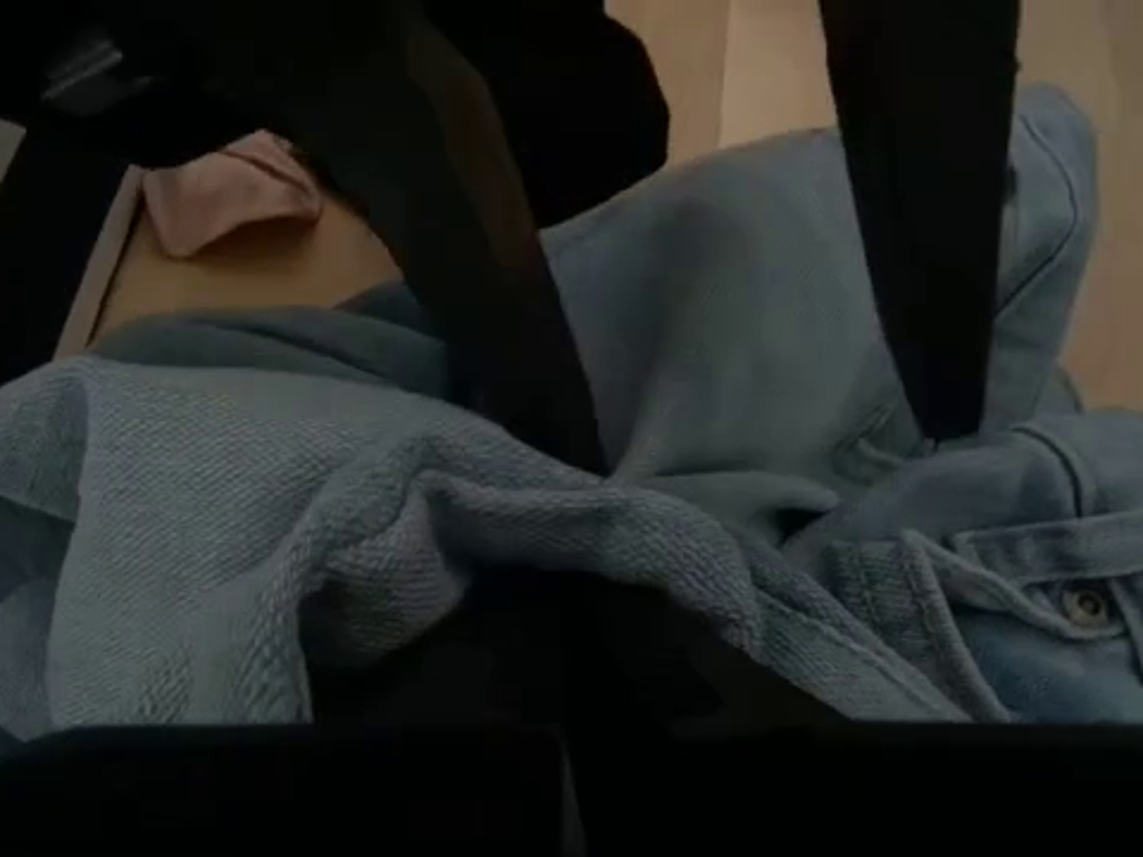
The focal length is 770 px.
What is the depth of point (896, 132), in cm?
8.5
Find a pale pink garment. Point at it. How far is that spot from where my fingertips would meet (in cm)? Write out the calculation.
Where the fingertips would meet: pixel (560, 571), depth: about 11.0 cm
Pale pink garment: pixel (248, 186), depth: about 32.3 cm
Ahead = object depth - fingertip depth = 32.3 - 11.0 = 21.3 cm
Right of the fingertips: about -11.1 cm
Down from the fingertips: about -12.4 cm
Total distance = sqrt(ahead^2 + right^2 + down^2) = sqrt(21.3^2 + (-11.1)^2 + (-12.4)^2) = 27.0 cm
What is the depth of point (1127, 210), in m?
0.320
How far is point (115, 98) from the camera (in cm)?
11.6
